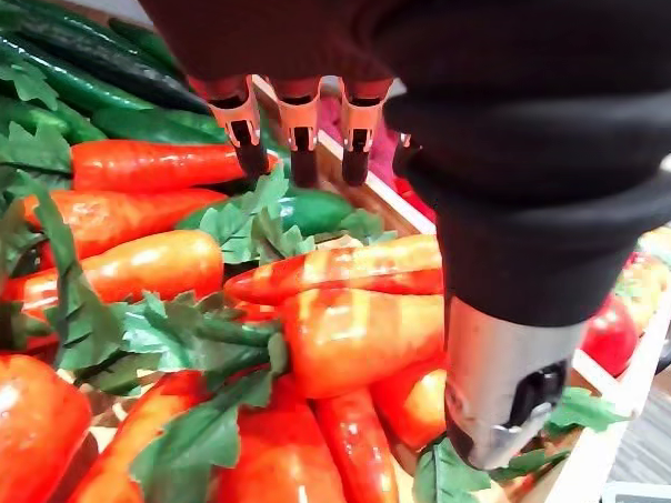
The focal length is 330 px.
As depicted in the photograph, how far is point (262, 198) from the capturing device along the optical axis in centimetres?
23.4

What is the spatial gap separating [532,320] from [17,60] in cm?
36.7

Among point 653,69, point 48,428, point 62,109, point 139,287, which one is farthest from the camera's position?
point 62,109

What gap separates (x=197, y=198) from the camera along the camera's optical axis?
27.1 centimetres

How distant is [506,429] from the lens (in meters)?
0.078

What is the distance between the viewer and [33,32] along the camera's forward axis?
0.264 meters

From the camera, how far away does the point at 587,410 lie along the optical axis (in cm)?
18.1

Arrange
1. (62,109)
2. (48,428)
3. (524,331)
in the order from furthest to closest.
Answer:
(62,109) → (48,428) → (524,331)

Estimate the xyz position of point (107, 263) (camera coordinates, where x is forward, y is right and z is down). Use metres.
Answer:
(0.178, -0.120, 0.007)

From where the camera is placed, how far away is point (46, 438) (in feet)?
0.346

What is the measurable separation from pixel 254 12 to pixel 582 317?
0.288 feet

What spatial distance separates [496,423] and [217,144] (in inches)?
11.44

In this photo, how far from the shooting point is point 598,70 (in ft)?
0.138

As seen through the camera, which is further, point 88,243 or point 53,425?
point 88,243

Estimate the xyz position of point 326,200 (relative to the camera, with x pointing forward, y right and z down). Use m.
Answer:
(0.308, -0.009, -0.047)

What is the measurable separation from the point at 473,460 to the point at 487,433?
0.49 inches

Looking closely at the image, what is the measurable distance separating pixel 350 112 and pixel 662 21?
0.110 meters

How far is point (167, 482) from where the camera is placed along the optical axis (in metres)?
0.102

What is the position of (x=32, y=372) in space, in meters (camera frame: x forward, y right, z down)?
(0.112, -0.101, 0.040)

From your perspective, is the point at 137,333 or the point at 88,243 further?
the point at 88,243

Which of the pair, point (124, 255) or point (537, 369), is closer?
point (537, 369)

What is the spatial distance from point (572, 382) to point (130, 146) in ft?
1.150

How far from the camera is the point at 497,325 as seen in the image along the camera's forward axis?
0.070 m
